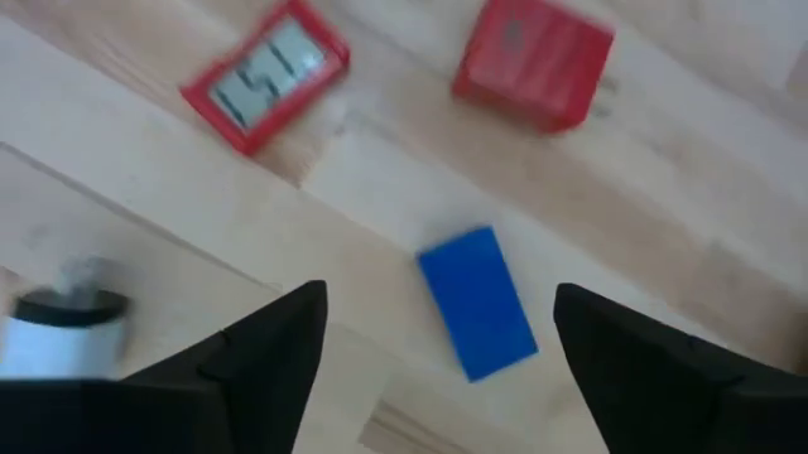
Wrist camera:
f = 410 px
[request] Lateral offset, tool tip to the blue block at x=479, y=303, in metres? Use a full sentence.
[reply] Relative to the jaws, the side-to-side position of the blue block at x=479, y=303 is 0.02 metres to the right.
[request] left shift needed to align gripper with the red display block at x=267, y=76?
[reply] Yes
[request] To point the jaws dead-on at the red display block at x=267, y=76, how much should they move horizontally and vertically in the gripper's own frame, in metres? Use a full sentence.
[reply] The alignment correction needed for the red display block at x=267, y=76 in the tool frame is 0.06 metres to the left and 0.06 metres up.
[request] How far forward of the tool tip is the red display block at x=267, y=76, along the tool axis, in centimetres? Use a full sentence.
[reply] Along the gripper's pointing direction, the red display block at x=267, y=76 lies ahead of the fingertips by 8 centimetres.
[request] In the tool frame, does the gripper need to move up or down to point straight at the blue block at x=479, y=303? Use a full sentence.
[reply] For pointing at the blue block at x=479, y=303, the required vertical shift in the tool frame is down.
